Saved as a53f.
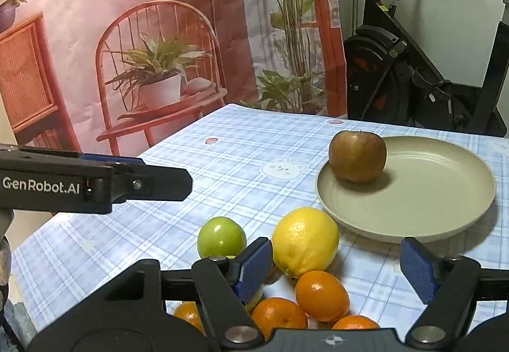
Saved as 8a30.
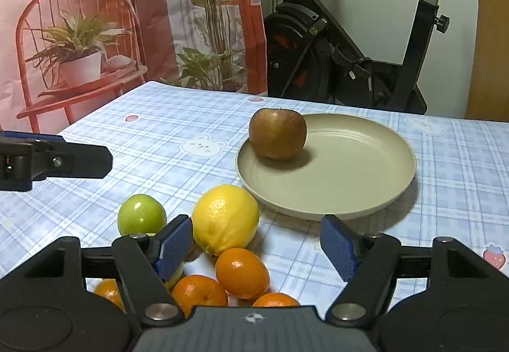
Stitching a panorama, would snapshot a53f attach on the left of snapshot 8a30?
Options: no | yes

yes

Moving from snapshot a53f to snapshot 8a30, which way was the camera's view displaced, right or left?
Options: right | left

right

